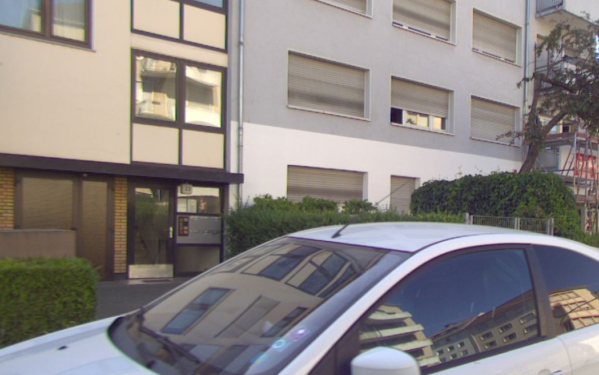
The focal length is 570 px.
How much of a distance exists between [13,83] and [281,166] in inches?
227

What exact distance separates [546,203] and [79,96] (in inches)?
375

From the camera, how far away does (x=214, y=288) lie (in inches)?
120

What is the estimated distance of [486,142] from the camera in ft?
61.6

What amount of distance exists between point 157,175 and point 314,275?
34.1ft

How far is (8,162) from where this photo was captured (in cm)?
1105

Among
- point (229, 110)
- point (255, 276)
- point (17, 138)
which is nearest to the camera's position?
point (255, 276)

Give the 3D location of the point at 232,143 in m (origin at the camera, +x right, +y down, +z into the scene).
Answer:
(-1.53, -0.99, 14.09)

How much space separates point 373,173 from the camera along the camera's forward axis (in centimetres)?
1620

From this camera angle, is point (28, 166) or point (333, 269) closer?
point (333, 269)

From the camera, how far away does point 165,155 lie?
13.5 metres

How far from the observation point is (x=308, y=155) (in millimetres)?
15143

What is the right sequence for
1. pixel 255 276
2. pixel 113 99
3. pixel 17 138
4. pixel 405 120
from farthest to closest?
pixel 405 120 > pixel 113 99 > pixel 17 138 > pixel 255 276

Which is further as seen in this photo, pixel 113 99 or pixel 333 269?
pixel 113 99

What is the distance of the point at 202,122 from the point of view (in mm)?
15560

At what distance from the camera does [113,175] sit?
42.1 feet

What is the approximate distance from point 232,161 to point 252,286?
11.5 metres

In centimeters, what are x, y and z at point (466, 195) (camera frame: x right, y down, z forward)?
(354, 16, 1163)

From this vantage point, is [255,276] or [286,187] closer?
[255,276]

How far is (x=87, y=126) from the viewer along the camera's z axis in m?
12.7

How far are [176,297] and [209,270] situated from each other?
29 cm

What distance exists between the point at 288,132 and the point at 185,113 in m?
3.08

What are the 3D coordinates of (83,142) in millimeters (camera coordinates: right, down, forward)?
(-4339, -848, 12579)
